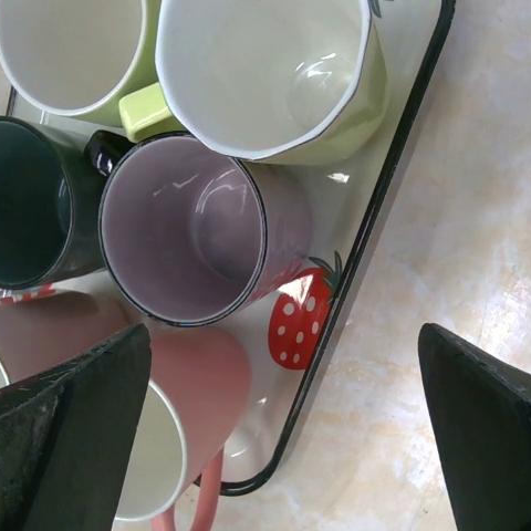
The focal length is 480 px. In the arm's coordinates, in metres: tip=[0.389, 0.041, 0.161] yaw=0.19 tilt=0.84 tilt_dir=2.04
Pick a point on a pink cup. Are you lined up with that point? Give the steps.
Pink cup: pixel (200, 370)
Spot straight below the gripper: (358, 285)
Offset right in the picture ≈ -0.073 m
Offset up in the picture ≈ -0.040 m
Picture right, in the arm's axes = (cos(yaw), sin(yaw)) = (cos(0.19), sin(0.19)) = (0.982, 0.189)
Picture up, in the arm's axes = (-sin(yaw), cos(yaw)) = (-0.189, 0.982)
Move = offset right * picture right + offset up * picture up = -0.073 * (0.982, 0.189) + (-0.040) * (-0.189, 0.982) = (-0.064, -0.053) m
Target = tip + move = (0.389, 0.041) + (-0.064, -0.053) = (0.325, -0.012) m
Distance to move = sqrt((-0.064)^2 + (-0.053)^2) = 0.083 m
Lined up (within 0.02 m)? 0.083 >= 0.02, so no
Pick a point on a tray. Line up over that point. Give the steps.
Tray: pixel (350, 187)
Spot straight below the gripper: (358, 285)
Offset right in the picture ≈ -0.005 m
Offset up in the picture ≈ 0.058 m
Picture right, in the arm's axes = (cos(yaw), sin(yaw)) = (cos(0.19), sin(0.19)) = (0.982, 0.189)
Picture up, in the arm's axes = (-sin(yaw), cos(yaw)) = (-0.189, 0.982)
Move = offset right * picture right + offset up * picture up = -0.005 * (0.982, 0.189) + 0.058 * (-0.189, 0.982) = (-0.016, 0.056) m
Target = tip + move = (0.389, 0.041) + (-0.016, 0.056) = (0.373, 0.097) m
Distance to move = sqrt((-0.016)^2 + 0.056^2) = 0.058 m
Lined up already (within 0.02 m)? 0.058 >= 0.02, so no
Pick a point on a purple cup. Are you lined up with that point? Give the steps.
Purple cup: pixel (207, 227)
Spot straight below the gripper: (358, 285)
Offset right in the picture ≈ -0.094 m
Offset up in the picture ≈ 0.035 m
Picture right, in the arm's axes = (cos(yaw), sin(yaw)) = (cos(0.19), sin(0.19)) = (0.982, 0.189)
Picture up, in the arm's axes = (-sin(yaw), cos(yaw)) = (-0.189, 0.982)
Move = offset right * picture right + offset up * picture up = -0.094 * (0.982, 0.189) + 0.035 * (-0.189, 0.982) = (-0.099, 0.017) m
Target = tip + move = (0.389, 0.041) + (-0.099, 0.017) = (0.290, 0.058) m
Distance to move = sqrt((-0.099)^2 + 0.017^2) = 0.100 m
Lined up (within 0.02 m)? 0.100 >= 0.02, so no
